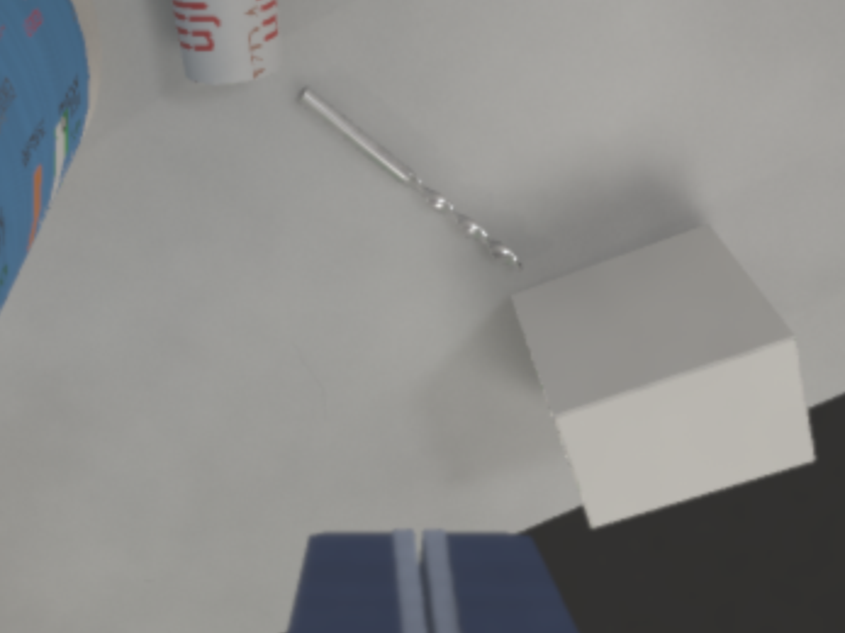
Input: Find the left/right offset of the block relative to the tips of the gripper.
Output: right by 55 mm
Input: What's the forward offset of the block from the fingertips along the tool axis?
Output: 85 mm
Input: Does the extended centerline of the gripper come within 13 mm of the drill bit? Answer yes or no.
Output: no
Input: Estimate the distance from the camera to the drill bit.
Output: 203 mm
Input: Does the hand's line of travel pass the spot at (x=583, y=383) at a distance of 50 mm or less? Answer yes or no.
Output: no
